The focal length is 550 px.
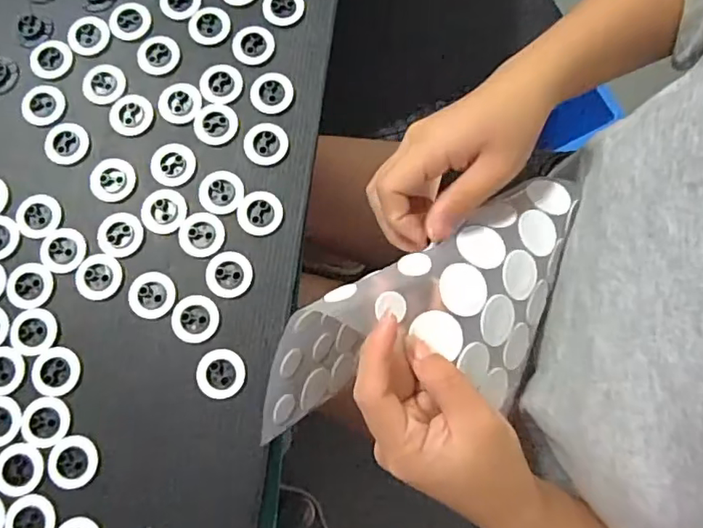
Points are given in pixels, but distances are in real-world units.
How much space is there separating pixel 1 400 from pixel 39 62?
0.221m

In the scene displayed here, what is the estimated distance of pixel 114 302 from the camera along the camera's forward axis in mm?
341

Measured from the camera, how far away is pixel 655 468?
25.5 centimetres

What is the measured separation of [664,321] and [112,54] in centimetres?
37.1

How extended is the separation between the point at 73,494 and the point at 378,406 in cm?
19.3

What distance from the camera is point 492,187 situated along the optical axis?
0.994 feet

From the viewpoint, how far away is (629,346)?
276mm

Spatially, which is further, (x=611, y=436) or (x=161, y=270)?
(x=161, y=270)

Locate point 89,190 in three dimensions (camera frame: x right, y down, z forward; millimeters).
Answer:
(-169, -47, 356)

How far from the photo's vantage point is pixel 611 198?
0.301 meters

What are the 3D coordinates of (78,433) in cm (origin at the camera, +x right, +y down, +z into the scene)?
(-16.1, 9.9, 32.9)

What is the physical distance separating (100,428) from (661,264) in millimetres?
319

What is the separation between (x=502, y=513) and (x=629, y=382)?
0.091 m

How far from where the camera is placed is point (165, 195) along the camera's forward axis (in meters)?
0.354

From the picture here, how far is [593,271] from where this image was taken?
30.9cm

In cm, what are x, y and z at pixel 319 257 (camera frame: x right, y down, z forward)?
(-3.2, -0.7, 56.1)

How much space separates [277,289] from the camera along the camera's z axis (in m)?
0.347

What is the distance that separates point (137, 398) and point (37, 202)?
14.3 centimetres

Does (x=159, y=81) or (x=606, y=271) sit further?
(x=159, y=81)

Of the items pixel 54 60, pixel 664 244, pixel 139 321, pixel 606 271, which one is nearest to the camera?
pixel 664 244

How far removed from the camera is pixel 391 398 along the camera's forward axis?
0.860 ft

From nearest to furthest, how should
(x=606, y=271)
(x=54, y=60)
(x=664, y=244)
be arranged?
(x=664, y=244), (x=606, y=271), (x=54, y=60)

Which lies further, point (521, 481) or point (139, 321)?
point (139, 321)
